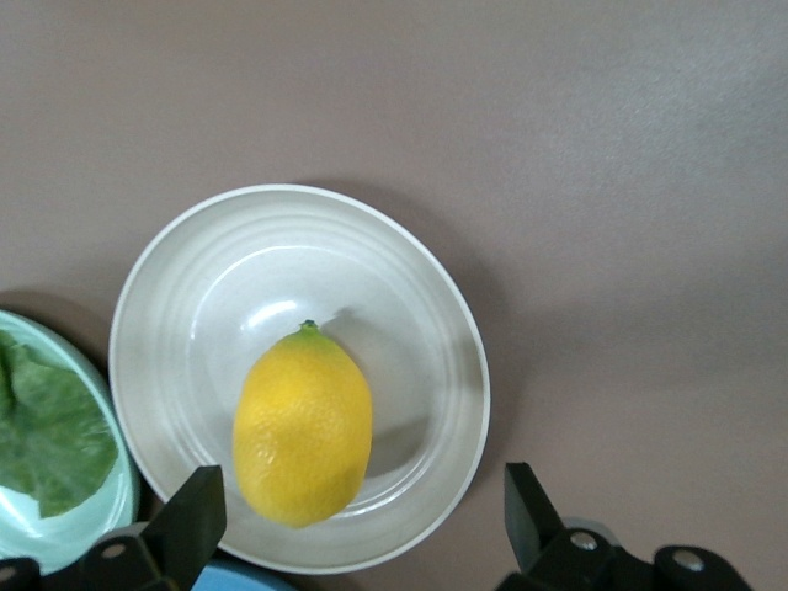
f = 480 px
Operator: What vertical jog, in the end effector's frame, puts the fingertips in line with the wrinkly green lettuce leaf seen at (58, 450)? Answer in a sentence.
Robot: In the gripper's own frame, the vertical correction needed to align with the wrinkly green lettuce leaf seen at (58, 450) is 4.3 cm down.
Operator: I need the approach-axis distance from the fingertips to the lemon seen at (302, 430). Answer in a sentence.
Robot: The fingertips would draw even with the lemon seen at (302, 430) after a forward move of 3.1 cm.
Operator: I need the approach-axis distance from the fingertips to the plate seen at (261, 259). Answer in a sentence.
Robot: The fingertips would draw even with the plate seen at (261, 259) after a forward move of 8.8 cm.
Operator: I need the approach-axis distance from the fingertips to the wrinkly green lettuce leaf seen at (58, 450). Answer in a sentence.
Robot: The fingertips would draw even with the wrinkly green lettuce leaf seen at (58, 450) after a forward move of 11.2 cm.
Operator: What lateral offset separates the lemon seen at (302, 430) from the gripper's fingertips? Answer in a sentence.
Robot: Relative to the jaws, the side-to-side position of the lemon seen at (302, 430) is 2.8 cm left.
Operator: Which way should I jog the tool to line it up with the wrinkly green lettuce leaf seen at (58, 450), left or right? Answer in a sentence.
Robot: To center on the wrinkly green lettuce leaf seen at (58, 450), the arm must translate left.
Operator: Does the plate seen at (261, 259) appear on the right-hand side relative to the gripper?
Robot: No
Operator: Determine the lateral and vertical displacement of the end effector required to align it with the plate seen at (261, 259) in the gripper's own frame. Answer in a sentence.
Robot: The alignment correction needed for the plate seen at (261, 259) in the gripper's frame is 5.7 cm left and 7.0 cm up.
